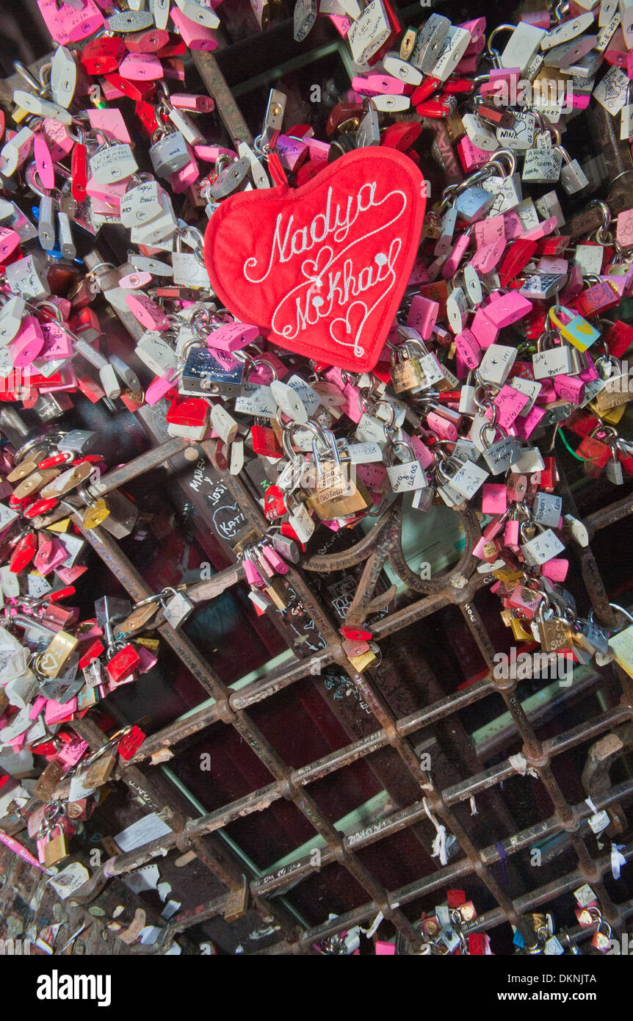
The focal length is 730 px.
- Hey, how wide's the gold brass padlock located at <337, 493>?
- Roughly 1.6 inches
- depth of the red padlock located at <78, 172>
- Roughly 22.3 inches
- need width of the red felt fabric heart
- Roughly 6.5 inches
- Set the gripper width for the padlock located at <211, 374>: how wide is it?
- Roughly 1.8 inches
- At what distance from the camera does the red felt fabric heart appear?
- Roughly 21.1 inches
